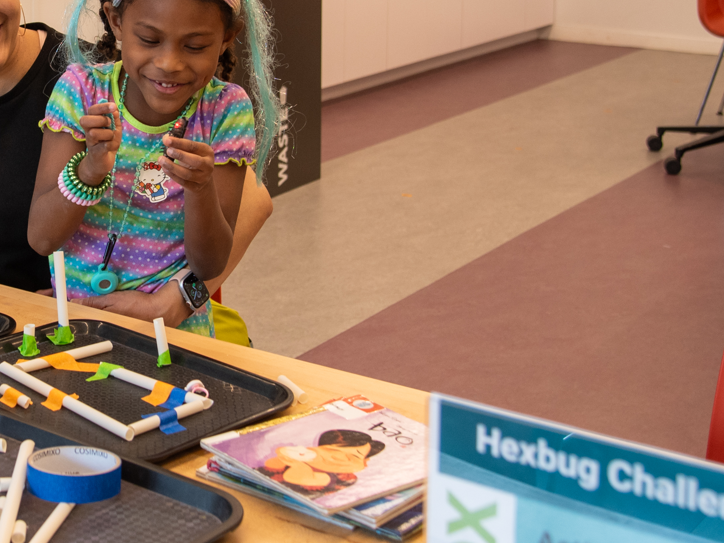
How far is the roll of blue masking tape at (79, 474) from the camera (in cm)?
131.2
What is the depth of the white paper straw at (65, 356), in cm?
168.5
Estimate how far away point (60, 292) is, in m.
1.727
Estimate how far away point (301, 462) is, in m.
1.388
